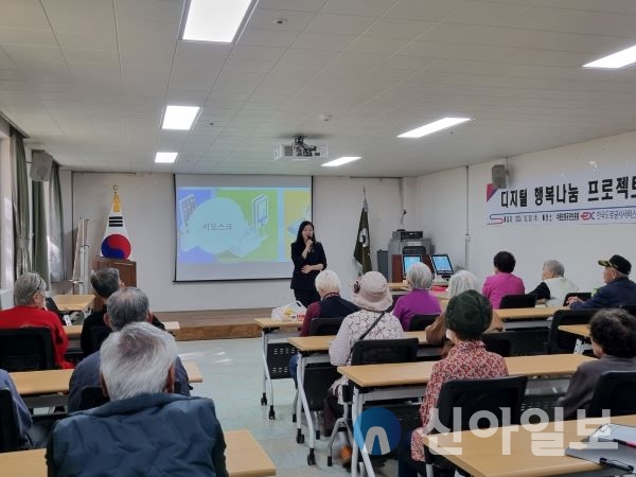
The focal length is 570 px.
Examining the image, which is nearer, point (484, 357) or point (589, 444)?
point (589, 444)

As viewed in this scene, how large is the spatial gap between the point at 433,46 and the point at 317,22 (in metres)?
0.83

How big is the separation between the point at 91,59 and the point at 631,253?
583 centimetres

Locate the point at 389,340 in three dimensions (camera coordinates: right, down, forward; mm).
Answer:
(402, 574, 3211)

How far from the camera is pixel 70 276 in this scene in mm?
10172

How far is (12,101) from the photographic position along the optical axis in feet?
16.4

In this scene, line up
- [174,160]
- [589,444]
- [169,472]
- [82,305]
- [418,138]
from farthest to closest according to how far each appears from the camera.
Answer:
[174,160], [418,138], [82,305], [589,444], [169,472]

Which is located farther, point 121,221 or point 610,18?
point 121,221

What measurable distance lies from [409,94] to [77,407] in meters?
3.69

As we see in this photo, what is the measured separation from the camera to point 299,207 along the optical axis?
1113 cm

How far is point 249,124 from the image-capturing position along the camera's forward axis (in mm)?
6074

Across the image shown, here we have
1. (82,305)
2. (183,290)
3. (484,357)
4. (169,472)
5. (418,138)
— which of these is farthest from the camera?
(183,290)

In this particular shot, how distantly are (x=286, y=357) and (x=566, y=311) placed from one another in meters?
2.29

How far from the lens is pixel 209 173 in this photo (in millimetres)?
10523

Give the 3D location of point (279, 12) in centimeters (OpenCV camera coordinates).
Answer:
(-21, -122, 309)

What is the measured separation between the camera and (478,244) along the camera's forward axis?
30.8ft

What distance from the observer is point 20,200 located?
6.43m

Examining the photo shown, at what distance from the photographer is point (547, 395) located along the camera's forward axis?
10.2 feet

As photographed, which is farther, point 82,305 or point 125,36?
point 82,305

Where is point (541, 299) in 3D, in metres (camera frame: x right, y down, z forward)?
(2.29, 0.63, 5.88)

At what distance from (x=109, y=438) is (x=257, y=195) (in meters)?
9.63

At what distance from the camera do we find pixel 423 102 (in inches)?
203

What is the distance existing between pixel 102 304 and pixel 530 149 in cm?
622
